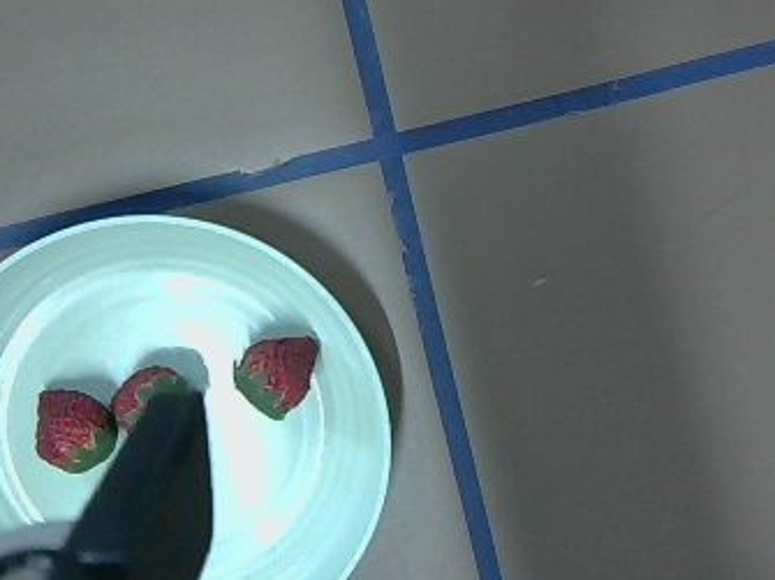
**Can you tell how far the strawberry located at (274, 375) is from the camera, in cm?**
44.0 centimeters.

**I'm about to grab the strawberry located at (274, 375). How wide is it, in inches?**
1.2 inches.

